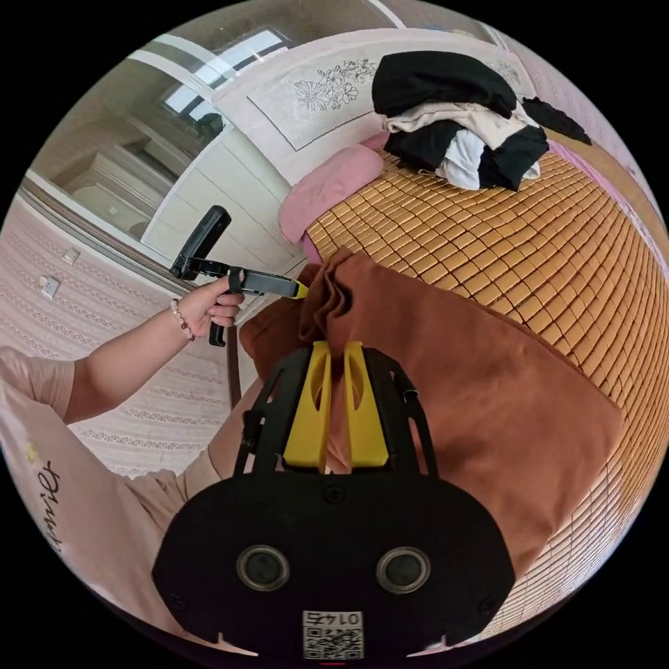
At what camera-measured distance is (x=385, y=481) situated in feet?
0.150

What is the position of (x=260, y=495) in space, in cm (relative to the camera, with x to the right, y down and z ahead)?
(-2.1, 4.3, 4.2)

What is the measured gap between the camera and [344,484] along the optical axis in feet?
0.150

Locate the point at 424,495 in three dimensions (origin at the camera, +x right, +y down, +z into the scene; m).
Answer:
(0.025, 0.043, 0.041)

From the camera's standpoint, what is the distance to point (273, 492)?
0.142ft

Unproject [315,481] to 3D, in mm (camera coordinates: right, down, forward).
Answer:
(-6, 39, 46)

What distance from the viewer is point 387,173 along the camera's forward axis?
38.1 centimetres

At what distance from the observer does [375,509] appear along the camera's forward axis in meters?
0.040

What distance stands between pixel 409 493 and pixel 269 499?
1.52 inches

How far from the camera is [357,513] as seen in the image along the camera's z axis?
0.039 meters

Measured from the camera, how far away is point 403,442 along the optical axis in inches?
2.44

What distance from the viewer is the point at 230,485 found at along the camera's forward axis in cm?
4.3

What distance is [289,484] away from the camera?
0.045m
